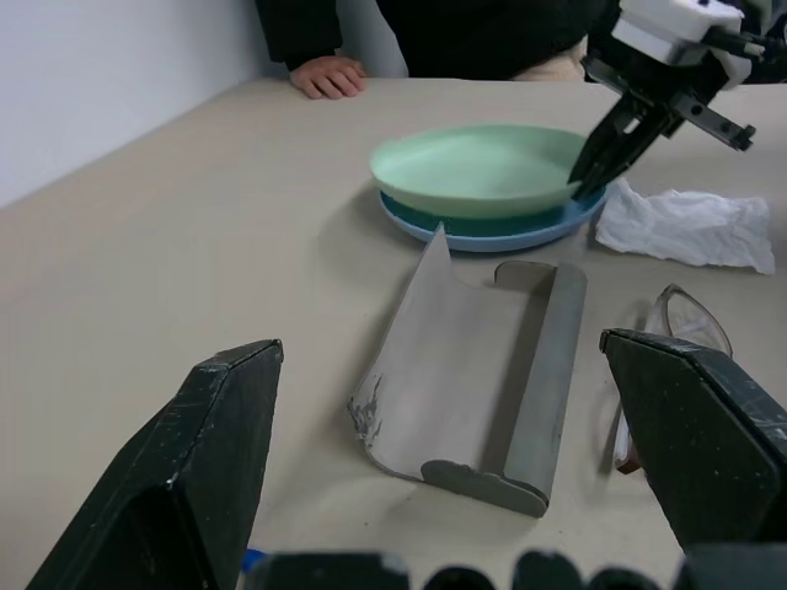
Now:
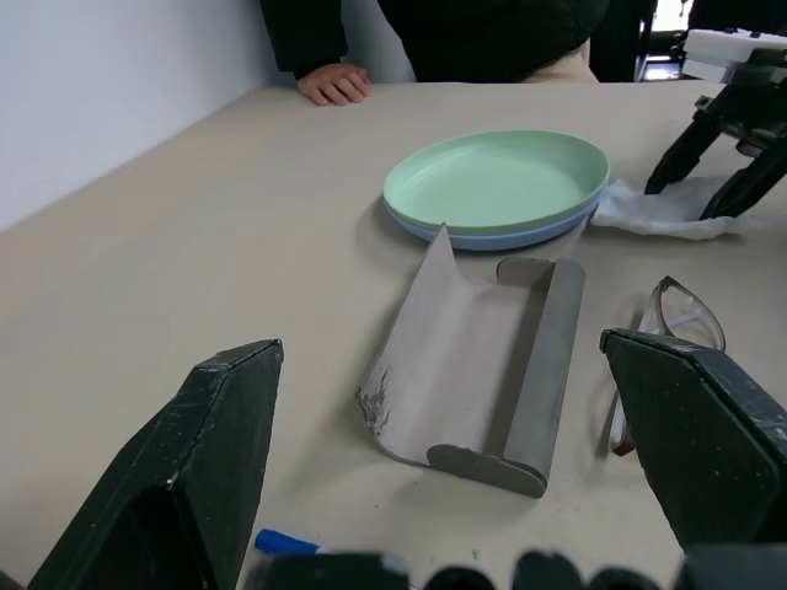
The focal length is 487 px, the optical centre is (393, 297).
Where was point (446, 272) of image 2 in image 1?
[443, 275]
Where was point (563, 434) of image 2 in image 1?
[565, 449]
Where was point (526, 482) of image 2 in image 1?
[527, 501]
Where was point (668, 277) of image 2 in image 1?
[673, 284]
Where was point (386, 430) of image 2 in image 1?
[378, 442]
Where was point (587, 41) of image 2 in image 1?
[582, 40]
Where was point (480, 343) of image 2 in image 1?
[477, 350]
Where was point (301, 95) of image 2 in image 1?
[294, 87]
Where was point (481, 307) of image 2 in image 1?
[478, 312]
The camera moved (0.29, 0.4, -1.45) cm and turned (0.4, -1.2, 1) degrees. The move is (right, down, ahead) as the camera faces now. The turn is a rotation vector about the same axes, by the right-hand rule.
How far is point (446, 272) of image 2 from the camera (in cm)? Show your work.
Match in image 1: (443, 275)
Lens distortion: small
With the camera's turn undone = (443, 275) rotated by (-0.4, 1.2, -1) degrees = (453, 277)
Disparity in x = 453 - 446 = 7 px, too small to triangulate
Depth by eye ≈ 33.5 cm
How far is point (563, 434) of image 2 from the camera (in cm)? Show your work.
Match in image 1: (565, 449)
Lens distortion: small
With the camera's turn undone = (565, 449) rotated by (-0.4, 1.2, -1) degrees = (580, 451)
Disparity in x = 580 - 563 = 17 px
Pixels from centre = 580 - 393 = 187 px
Depth = (focal length * move right - pixels from centre * move ahead) / disparity = (487 * 0.29 - 187 * (-1.45)) / 17 = (141.23 - (-271.15)) / 17 = 412.38 / 17 = 24.3 cm
